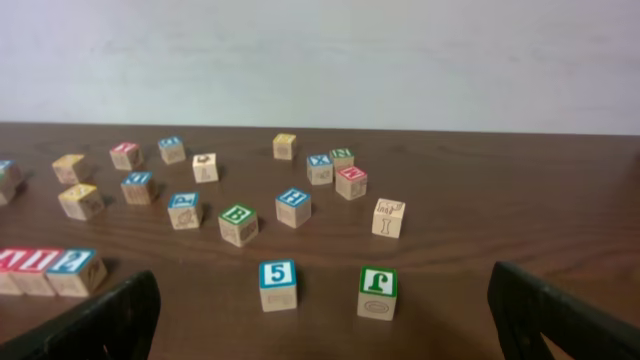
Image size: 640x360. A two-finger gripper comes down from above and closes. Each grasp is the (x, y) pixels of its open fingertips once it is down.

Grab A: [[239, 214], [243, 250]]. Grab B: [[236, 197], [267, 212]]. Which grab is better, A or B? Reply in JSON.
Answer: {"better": "A", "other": "misses"}

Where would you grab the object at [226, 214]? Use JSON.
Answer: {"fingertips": [[206, 228], [274, 234]]}

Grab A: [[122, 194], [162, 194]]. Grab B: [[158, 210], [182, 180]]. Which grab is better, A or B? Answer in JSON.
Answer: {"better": "A", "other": "misses"}

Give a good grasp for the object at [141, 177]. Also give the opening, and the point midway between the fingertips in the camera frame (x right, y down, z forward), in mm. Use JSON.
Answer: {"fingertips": [[118, 194], [166, 193]], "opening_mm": 61, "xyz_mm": [-225, 21, 417]}

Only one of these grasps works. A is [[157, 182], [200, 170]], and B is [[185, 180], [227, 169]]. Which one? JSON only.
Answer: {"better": "B", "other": "finger_hits_object"}

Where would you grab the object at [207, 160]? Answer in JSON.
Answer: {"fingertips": [[188, 176], [225, 172]]}

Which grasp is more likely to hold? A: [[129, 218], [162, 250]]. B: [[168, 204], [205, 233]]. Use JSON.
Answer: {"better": "B", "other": "misses"}

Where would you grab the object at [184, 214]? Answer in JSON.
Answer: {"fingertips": [[164, 218], [211, 213]]}

